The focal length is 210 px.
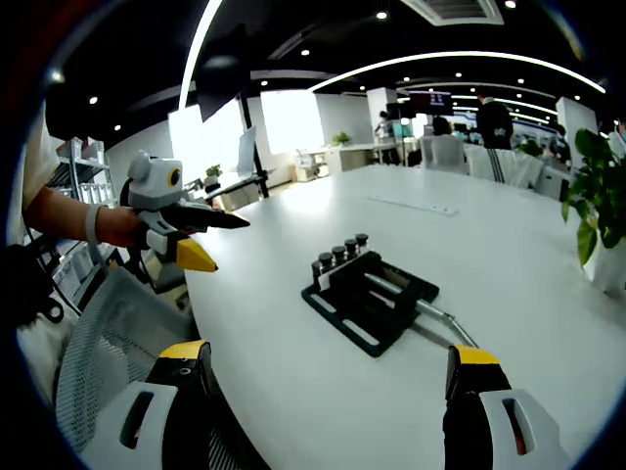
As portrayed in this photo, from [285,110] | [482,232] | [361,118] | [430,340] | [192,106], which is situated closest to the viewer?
[430,340]

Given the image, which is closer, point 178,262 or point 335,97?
point 178,262

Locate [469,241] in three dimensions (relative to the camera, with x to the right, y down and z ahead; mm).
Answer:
(301, -15, 354)

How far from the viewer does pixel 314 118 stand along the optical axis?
15.144ft

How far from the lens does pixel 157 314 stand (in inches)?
9.27

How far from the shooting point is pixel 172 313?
26.1 cm

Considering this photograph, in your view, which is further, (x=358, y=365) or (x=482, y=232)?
(x=482, y=232)

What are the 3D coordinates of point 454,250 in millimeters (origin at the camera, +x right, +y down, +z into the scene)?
(249, 3, 340)

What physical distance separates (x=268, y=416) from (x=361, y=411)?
0.091 metres

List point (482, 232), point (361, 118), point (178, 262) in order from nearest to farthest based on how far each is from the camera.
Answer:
point (178, 262), point (482, 232), point (361, 118)

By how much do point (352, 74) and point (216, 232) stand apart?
17.418 feet

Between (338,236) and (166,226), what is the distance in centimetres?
34.9

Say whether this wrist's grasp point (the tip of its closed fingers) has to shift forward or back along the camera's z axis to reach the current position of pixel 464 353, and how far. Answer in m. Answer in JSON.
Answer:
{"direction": "back", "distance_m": 0.044}

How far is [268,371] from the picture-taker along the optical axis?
20.1cm

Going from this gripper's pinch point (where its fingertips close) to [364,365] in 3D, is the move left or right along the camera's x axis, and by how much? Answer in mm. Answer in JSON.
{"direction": "right", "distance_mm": 40}

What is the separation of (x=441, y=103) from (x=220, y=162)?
14.022 ft

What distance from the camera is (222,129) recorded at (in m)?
3.469

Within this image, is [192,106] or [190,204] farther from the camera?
[192,106]

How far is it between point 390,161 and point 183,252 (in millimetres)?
4498

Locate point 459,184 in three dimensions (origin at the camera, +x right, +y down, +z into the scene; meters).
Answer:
(0.578, -0.272, 0.717)

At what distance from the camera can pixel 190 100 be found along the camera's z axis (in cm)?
275.1

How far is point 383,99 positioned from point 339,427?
588.8 cm

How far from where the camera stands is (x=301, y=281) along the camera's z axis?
1.125 feet

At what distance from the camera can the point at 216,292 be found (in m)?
0.347

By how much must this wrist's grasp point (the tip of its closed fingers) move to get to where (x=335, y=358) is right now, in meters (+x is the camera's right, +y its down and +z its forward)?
(0.009, 0.060, 0.082)

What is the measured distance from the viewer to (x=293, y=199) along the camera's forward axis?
81.7cm

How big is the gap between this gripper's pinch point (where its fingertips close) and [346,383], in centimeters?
9.4
